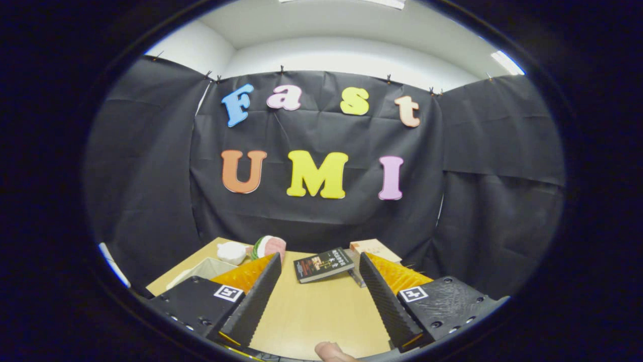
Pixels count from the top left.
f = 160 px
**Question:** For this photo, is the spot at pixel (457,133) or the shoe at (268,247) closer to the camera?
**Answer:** the shoe at (268,247)

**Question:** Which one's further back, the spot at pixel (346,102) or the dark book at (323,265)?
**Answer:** the spot at pixel (346,102)

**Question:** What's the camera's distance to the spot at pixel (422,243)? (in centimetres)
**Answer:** approximately 96.6 centimetres

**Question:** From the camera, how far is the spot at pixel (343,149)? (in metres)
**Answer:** approximately 0.979 metres

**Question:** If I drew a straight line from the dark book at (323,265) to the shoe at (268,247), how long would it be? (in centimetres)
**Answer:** approximately 27.0 centimetres

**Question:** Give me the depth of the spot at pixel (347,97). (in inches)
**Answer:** approximately 38.8 inches

